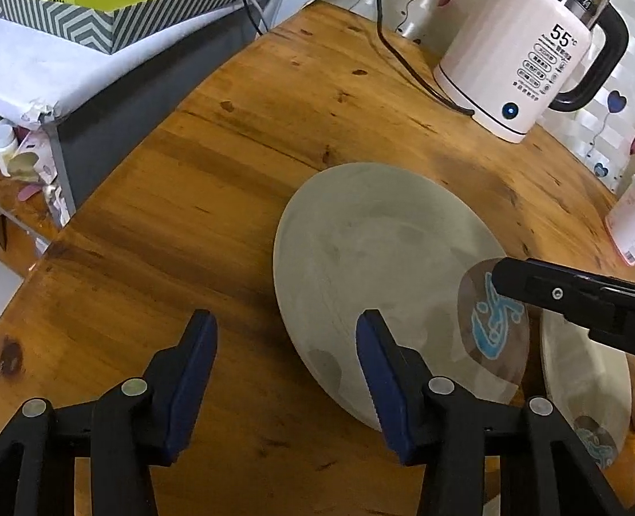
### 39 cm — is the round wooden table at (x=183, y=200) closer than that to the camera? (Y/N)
Y

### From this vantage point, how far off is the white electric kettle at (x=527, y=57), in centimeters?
Approximately 27.6 cm.

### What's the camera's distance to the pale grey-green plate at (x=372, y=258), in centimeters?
Maybe 17.2 cm.

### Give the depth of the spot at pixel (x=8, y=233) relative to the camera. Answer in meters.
I'd estimate 0.588 m.

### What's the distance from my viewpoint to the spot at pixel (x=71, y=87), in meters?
It's about 0.172 m away.

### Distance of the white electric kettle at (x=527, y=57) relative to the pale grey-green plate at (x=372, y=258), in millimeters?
The distance is about 301 mm.

